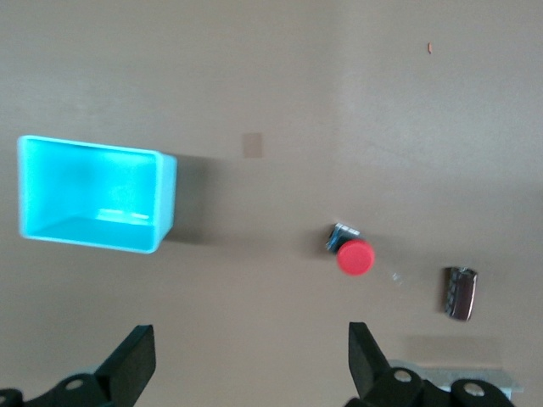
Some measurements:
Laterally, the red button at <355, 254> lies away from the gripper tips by 9.3 cm to the right.
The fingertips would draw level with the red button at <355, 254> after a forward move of 17.5 cm.
